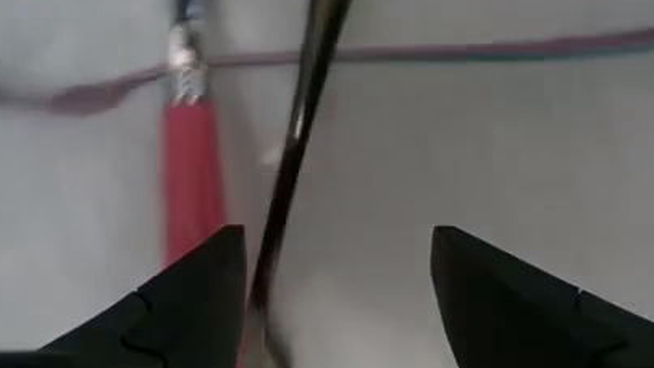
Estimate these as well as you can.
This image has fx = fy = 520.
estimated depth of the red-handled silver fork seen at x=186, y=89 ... 5.8 in
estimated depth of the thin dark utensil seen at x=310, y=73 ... 5.6 in
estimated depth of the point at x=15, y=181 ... 6.4 in
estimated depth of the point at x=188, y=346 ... 2.6 in
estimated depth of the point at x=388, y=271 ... 6.1 in
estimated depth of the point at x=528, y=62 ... 5.7 in
